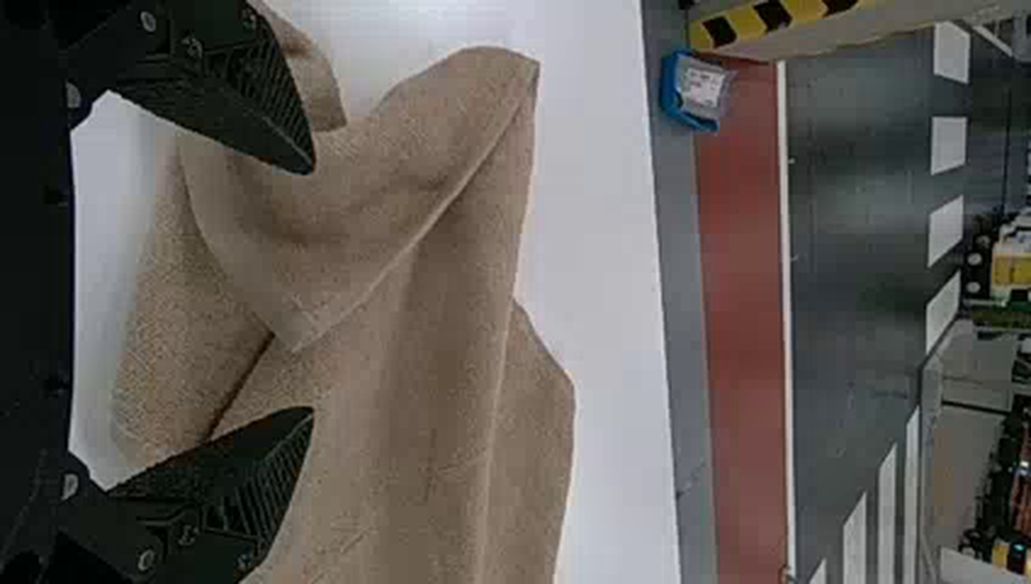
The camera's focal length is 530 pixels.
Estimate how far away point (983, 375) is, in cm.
709.1
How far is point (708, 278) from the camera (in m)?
2.209
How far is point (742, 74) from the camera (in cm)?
234.3
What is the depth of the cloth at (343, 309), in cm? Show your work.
Physical size: about 23.8 cm
Endpoints: (143, 273), (542, 346)
Apparent size = sqrt((542 - 143)^2 + (346 - 273)^2) = 406 px
Depth = focal length * physical size / apparent size = 530 * 23.8 / 406 = 31.1 cm
